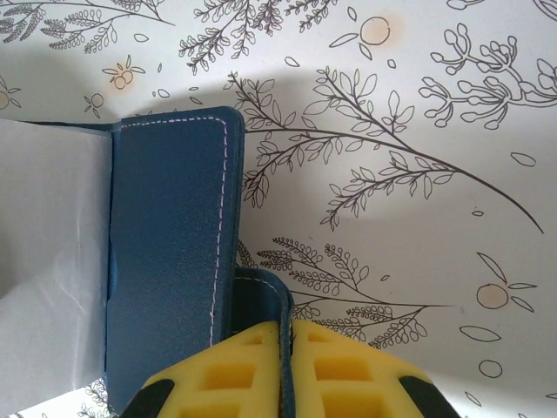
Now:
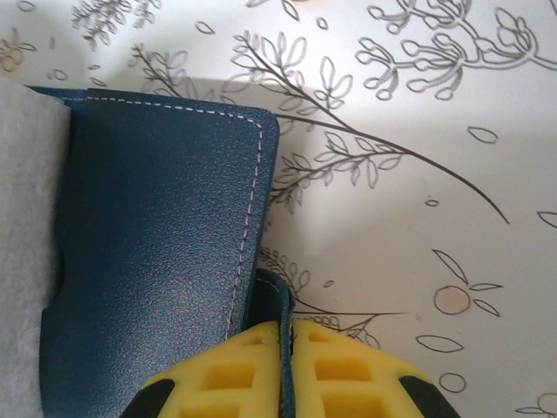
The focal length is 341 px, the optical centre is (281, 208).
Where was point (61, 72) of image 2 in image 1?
[164, 91]
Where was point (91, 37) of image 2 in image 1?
[193, 64]
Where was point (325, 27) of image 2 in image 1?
[394, 67]
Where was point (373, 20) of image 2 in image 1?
[435, 63]
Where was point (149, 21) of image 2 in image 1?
[244, 53]
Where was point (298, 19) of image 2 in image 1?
[371, 59]
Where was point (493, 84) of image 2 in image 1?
[534, 118]
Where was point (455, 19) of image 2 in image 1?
[503, 66]
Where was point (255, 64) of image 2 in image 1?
[333, 93]
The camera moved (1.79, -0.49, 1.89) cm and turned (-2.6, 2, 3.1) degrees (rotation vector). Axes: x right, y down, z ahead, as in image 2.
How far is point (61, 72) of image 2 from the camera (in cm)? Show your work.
Same point in image 1: (164, 91)
Lens distortion: small
Corrected for the turn = (164, 91) rotated by (2.6, -2, -3.1) degrees = (142, 79)
Shift in x = 142 − 61 = 81 px
Pixels from centre = 142 − 281 = -139 px
Depth = (focal length × move right − pixels from centre × move ahead) ÷ shift = (341 × 1.79 − (-139) × 1.89) ÷ 81 = (610.39 − (-262.71)) ÷ 81 = 873.1 ÷ 81 = 10.8 cm
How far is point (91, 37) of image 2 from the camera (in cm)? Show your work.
Same point in image 1: (193, 64)
Lens distortion: small
Corrected for the turn = (193, 64) rotated by (2.6, -2, -3.1) degrees = (170, 49)
Shift in x = 170 − 91 = 79 px
Pixels from centre = 170 − 281 = -111 px
Depth = (focal length × move right − pixels from centre × move ahead) ÷ shift = (341 × 1.79 − (-111) × 1.89) ÷ 79 = (610.39 − (-209.79)) ÷ 79 = 820.18 ÷ 79 = 10.4 cm
